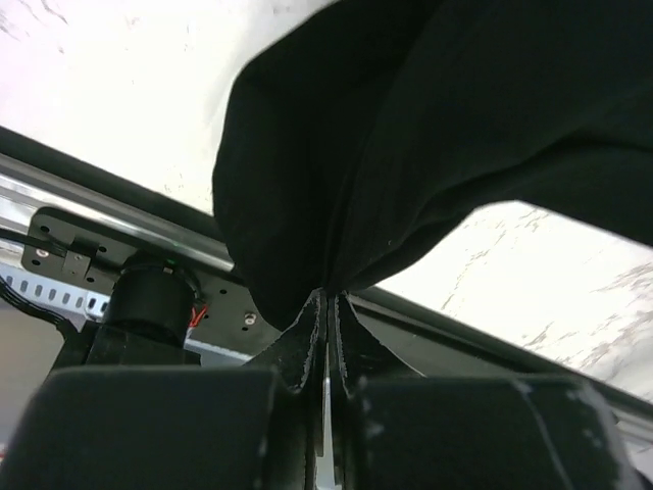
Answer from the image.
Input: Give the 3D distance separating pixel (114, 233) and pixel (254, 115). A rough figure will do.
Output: I get 15 centimetres.
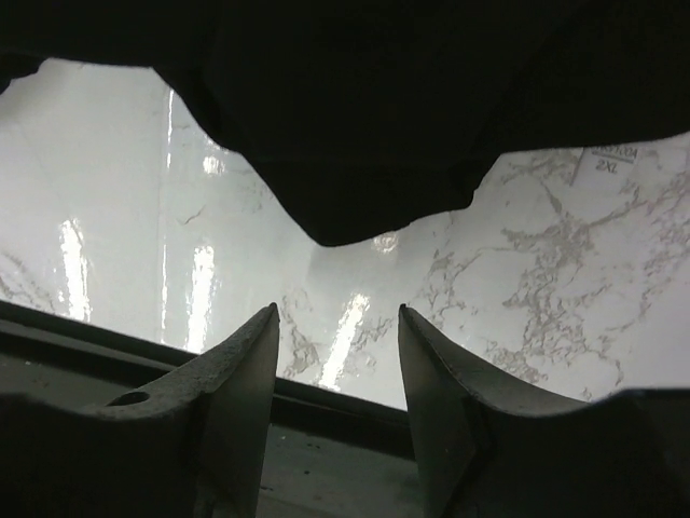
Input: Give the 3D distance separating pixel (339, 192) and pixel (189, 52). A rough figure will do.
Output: I get 6 centimetres.
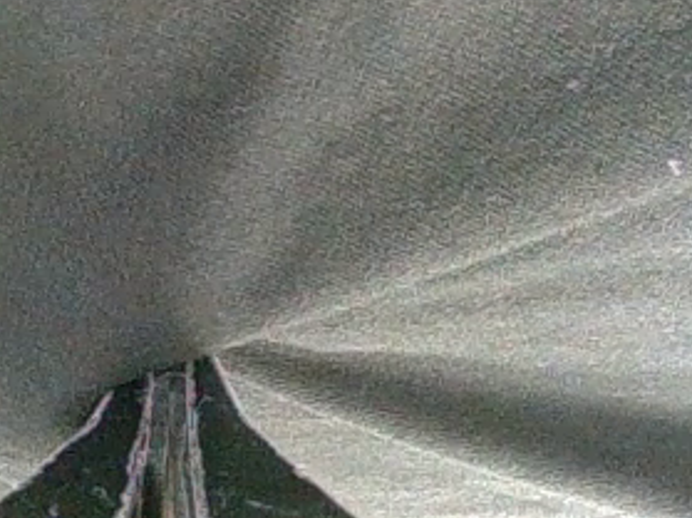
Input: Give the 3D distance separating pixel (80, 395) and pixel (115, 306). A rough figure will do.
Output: I get 2 centimetres.
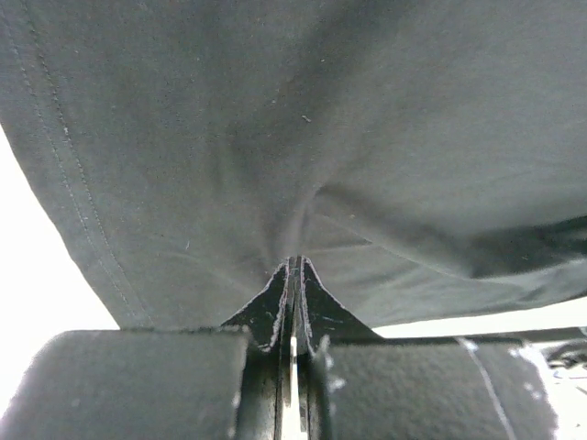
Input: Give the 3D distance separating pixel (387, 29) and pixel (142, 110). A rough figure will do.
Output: I get 10 centimetres.
